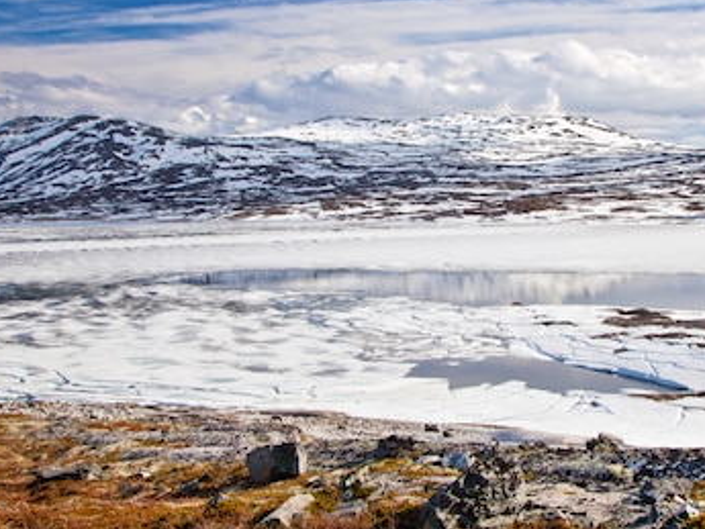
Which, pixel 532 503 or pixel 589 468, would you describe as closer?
pixel 532 503

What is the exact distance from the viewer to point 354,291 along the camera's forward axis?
4451 centimetres

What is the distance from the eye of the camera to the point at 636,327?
2989 centimetres

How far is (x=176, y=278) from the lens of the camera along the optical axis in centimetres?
5258

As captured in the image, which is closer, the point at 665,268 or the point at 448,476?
the point at 448,476

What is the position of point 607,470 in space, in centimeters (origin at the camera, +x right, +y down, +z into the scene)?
(403, 325, 1216)

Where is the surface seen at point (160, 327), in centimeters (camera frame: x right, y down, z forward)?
(-814, 267, 3527)

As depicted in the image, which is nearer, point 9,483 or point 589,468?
point 589,468

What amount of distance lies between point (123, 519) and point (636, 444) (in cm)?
1093

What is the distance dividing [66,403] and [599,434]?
50.4ft

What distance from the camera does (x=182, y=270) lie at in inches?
2240

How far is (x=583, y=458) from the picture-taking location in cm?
1314

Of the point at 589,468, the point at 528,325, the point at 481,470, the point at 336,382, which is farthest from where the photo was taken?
the point at 528,325

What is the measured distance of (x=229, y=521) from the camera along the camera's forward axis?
10.7 meters

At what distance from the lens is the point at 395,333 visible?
103ft

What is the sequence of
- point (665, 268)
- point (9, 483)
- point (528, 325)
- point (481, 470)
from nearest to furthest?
point (481, 470)
point (9, 483)
point (528, 325)
point (665, 268)

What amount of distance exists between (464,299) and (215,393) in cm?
1792

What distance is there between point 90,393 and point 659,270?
35.7 m

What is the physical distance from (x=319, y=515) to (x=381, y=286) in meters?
35.3

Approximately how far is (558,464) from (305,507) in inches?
169

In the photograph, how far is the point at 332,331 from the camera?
32.8 m

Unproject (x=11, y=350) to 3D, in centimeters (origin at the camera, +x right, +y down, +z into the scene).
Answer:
(-1296, 321, 3225)

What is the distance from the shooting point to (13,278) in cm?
5467
